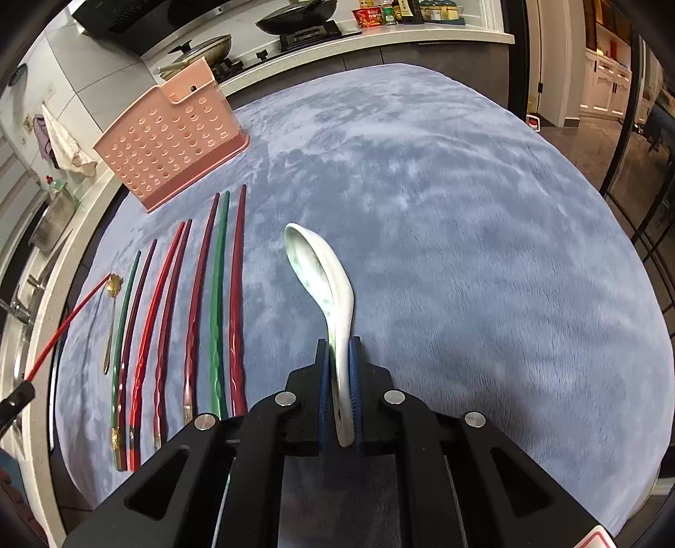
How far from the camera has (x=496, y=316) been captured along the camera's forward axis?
0.108 meters

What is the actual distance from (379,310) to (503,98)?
1109 millimetres

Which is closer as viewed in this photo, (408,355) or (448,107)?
(408,355)

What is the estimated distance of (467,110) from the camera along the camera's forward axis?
19.8cm

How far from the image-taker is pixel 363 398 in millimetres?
78

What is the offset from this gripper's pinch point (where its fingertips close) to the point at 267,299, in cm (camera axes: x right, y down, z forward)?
(-4.4, -2.7, 2.5)

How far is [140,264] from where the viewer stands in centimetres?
23.1

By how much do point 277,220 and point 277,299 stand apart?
67mm

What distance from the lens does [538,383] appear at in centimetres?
8.6

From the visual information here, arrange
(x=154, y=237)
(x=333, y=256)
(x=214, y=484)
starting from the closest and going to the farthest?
(x=214, y=484)
(x=333, y=256)
(x=154, y=237)

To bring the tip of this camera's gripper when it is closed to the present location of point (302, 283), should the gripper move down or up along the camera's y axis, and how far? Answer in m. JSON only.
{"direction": "up", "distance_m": 0.036}

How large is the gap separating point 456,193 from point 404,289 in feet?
0.251

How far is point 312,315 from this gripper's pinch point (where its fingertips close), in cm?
2.7

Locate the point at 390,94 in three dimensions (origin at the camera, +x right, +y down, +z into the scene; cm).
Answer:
(6.2, -23.0, 25.3)

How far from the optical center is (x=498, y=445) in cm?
5.0

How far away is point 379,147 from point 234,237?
13.9 cm

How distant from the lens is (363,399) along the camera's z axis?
0.077 metres

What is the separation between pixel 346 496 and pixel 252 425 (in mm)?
68

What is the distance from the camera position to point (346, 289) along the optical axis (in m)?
0.133

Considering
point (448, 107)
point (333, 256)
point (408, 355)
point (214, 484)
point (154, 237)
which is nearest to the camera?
point (214, 484)

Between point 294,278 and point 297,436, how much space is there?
0.340 feet

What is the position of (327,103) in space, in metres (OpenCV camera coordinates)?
(-0.015, -0.232, 0.280)

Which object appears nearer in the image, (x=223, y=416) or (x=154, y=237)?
(x=223, y=416)

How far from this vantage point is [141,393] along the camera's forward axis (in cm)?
14.6

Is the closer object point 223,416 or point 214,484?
point 214,484

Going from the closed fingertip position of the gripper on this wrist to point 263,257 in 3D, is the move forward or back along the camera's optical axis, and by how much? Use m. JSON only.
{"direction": "forward", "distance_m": 0.042}

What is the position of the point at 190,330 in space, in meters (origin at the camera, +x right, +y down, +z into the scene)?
(-0.101, 0.032, 0.155)
